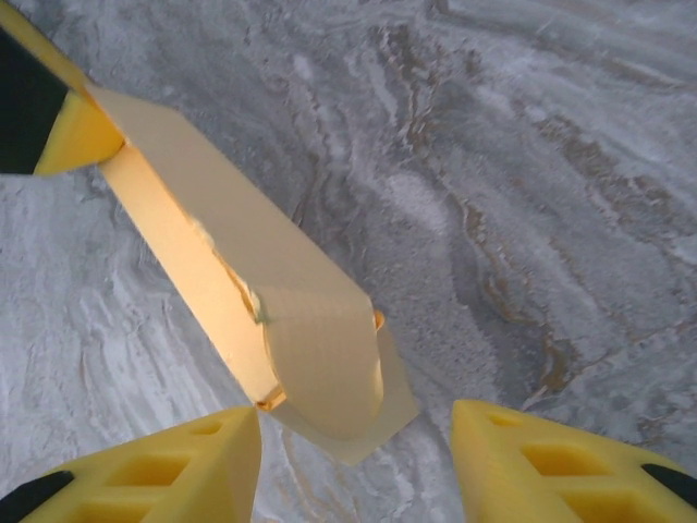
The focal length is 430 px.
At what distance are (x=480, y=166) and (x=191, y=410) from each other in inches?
9.40

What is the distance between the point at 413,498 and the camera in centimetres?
20.8

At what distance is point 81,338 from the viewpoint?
0.858 feet

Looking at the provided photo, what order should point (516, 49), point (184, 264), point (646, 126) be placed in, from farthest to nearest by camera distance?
point (516, 49)
point (646, 126)
point (184, 264)

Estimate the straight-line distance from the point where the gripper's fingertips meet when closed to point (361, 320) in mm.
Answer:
34

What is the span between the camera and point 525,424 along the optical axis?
77 mm

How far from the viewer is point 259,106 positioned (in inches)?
13.23

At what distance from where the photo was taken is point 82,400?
24.4cm

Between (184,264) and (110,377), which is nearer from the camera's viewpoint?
(184,264)

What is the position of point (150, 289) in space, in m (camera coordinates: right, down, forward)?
(-0.128, 0.018, 0.272)

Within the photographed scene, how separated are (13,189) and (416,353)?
0.32m

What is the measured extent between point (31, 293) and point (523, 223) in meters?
0.33

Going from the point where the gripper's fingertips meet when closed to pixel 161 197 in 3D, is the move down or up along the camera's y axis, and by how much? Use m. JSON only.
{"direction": "up", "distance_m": 0.059}

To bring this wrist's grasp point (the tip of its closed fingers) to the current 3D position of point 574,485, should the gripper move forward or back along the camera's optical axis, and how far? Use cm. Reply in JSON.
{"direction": "back", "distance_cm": 3.5}

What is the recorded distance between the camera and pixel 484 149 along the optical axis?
0.30 m

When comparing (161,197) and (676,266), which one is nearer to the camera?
(161,197)

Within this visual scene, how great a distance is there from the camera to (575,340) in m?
0.23

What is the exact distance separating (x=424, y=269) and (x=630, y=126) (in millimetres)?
184

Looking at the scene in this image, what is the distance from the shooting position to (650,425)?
21.2 centimetres

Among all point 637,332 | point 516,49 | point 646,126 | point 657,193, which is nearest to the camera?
point 637,332

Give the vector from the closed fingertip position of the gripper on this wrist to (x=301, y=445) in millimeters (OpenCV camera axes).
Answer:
(-27, 61, 130)

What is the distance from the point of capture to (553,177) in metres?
0.28

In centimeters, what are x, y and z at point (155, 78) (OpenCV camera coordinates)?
(-16.8, -15.7, 36.3)

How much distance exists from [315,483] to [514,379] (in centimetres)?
11.8

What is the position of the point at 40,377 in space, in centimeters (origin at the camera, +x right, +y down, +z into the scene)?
(-18.6, 6.9, 25.3)

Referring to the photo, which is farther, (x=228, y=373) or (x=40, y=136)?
(x=228, y=373)

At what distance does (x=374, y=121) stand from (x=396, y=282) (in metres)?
0.13
